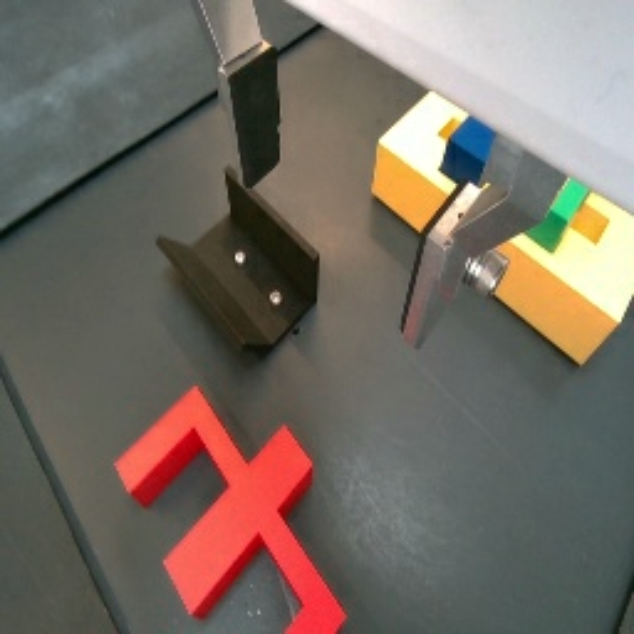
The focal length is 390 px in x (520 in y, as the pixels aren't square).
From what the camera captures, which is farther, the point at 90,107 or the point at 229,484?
the point at 90,107

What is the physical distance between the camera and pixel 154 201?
0.41 m

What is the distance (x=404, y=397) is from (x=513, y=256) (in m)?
0.13

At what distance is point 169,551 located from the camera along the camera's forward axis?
0.27 meters

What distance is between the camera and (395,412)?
312 mm

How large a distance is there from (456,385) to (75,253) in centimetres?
37.1

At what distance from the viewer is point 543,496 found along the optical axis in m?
0.28

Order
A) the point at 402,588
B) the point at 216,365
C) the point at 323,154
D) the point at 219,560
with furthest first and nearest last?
the point at 323,154 > the point at 216,365 > the point at 402,588 > the point at 219,560

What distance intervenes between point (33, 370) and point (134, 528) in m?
0.15

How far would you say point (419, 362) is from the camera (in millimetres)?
331

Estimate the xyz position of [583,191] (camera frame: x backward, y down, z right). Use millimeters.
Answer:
(-307, -75, 219)

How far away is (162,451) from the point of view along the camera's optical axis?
26.6cm

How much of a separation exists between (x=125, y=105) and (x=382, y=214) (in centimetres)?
30.4

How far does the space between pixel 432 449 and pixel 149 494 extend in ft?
0.69

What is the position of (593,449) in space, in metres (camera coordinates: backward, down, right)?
(-0.299, 0.078, 0.221)

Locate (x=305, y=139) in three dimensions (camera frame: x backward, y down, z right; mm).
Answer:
(-458, -157, -5)

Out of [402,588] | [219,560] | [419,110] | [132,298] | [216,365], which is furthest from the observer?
[419,110]

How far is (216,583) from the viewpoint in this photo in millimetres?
233

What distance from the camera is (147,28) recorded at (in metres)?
0.45

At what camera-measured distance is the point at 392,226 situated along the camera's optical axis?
1.309 feet

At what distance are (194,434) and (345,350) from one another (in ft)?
0.44

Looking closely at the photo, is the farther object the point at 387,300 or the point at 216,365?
the point at 387,300

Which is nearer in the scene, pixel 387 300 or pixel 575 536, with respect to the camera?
pixel 575 536
